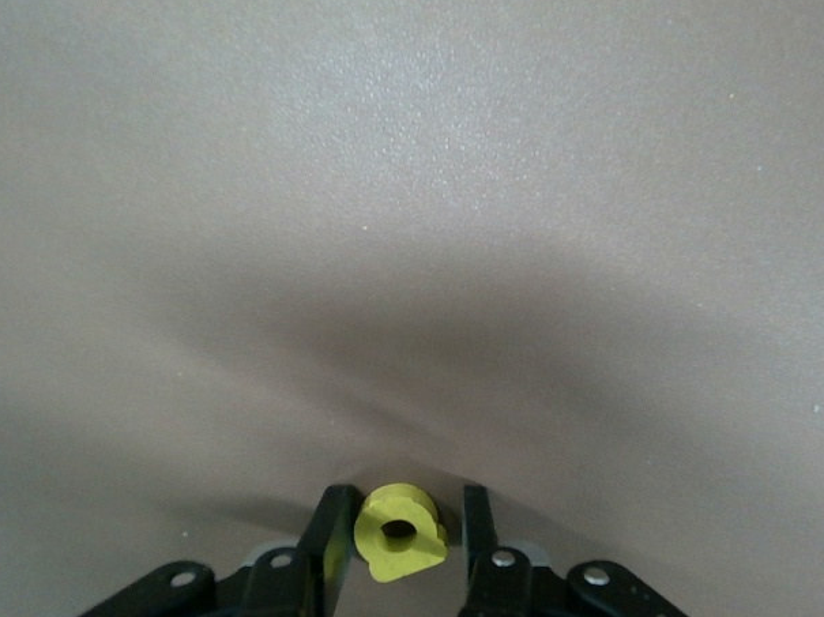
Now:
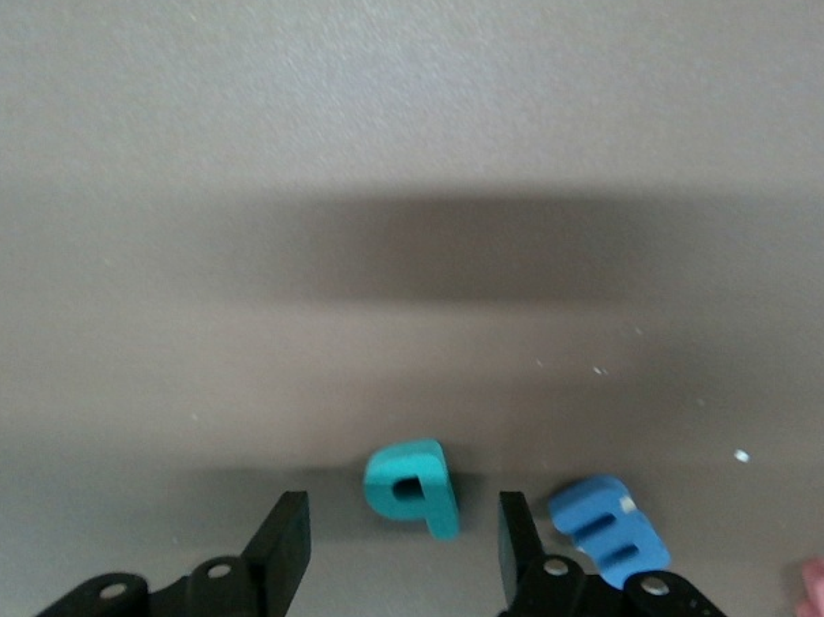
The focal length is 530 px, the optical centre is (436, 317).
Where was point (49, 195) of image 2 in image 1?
[157, 298]
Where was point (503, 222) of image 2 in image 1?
[538, 488]
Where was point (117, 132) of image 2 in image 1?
[248, 278]
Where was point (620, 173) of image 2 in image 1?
[648, 490]
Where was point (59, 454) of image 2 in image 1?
[29, 513]
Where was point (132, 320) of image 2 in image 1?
[173, 429]
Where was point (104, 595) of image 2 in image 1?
on the gripper
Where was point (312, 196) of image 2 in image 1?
[390, 401]
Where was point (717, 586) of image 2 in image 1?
out of view
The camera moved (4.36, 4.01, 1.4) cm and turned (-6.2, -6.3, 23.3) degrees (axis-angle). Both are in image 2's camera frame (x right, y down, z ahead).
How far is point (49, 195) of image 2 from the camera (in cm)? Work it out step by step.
Same point in image 1: (157, 298)
Lens distortion: small
Without the rotation = (157, 298) rotated by (6.2, 6.3, -23.3) degrees = (230, 340)
Shift in x = 230 - 49 = 181 px
Pixels from centre = 230 - 436 = -206 px
Depth = (focal length * move right - pixels from centre * move ahead) / shift = (530 * 4.36 - (-206) * 1.4) / 181 = (2310.8 - (-288.4)) / 181 = 2599.2 / 181 = 14.4 cm
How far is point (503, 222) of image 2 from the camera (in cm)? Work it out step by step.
Same point in image 1: (538, 488)
Lens distortion: small
Without the rotation = (538, 488) rotated by (6.2, 6.3, -23.3) degrees = (644, 367)
Shift in y = 367 - 222 = 145 px
Pixels from centre = 367 - 317 = 50 px
Depth = (focal length * move down - pixels from centre * move ahead) / shift = (530 * 4.01 - 50 * 1.4) / 145 = (2125.3 - 70) / 145 = 2055.3 / 145 = 14.2 cm
